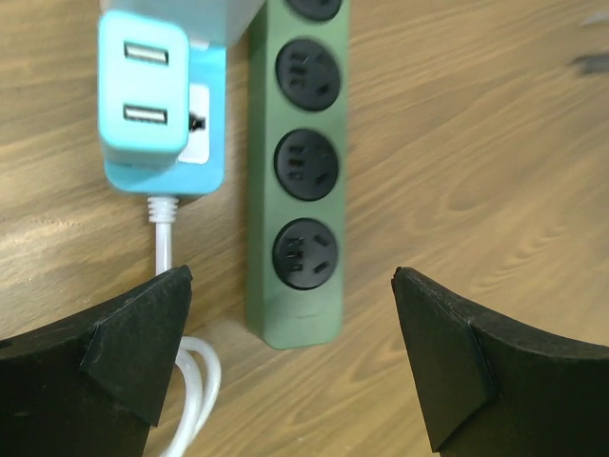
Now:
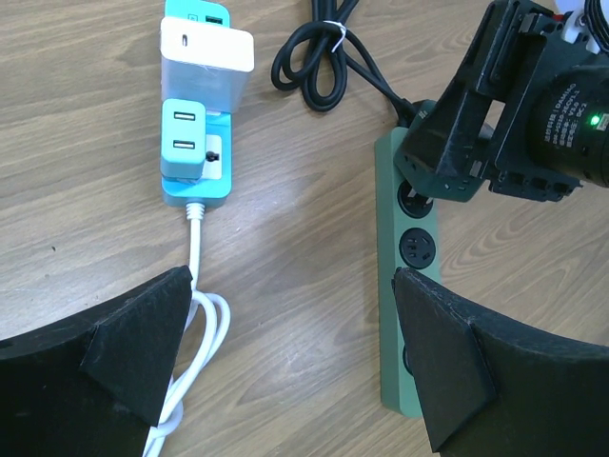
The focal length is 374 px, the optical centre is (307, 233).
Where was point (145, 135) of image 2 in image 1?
[75, 72]
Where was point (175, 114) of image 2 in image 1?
[127, 48]
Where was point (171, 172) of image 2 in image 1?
[122, 159]
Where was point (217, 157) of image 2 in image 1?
[202, 123]
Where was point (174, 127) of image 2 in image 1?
[126, 76]
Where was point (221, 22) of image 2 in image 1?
out of view
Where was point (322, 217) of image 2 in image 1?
[347, 212]
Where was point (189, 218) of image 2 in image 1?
[154, 221]
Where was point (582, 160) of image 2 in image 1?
moved
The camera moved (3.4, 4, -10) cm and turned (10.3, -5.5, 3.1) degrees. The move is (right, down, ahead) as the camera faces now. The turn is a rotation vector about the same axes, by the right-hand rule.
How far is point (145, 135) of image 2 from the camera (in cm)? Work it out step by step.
In image 1: (75, 72)
Lens distortion: small
Corrected for the turn = (75, 72) rotated by (-10.3, 5.5, -3.1) degrees = (127, 163)
Parallax in y = 163 - 135 = 28 px
Pixels from centre = 163 - 233 = -70 px
Depth = (focal length * move down - pixels from centre * move ahead) / parallax = (374 * 4 - (-70) * (-10)) / 28 = (1496 - 700) / 28 = 796 / 28 = 28.4 cm
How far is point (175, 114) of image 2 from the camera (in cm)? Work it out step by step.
In image 1: (127, 48)
Lens distortion: small
Corrected for the turn = (127, 48) rotated by (-10.3, 5.5, -3.1) degrees = (172, 139)
Parallax in y = 139 - 114 = 25 px
Pixels from centre = 139 - 233 = -94 px
Depth = (focal length * move down - pixels from centre * move ahead) / parallax = (374 * 4 - (-94) * (-10)) / 25 = (1496 - 940) / 25 = 556 / 25 = 22.2 cm
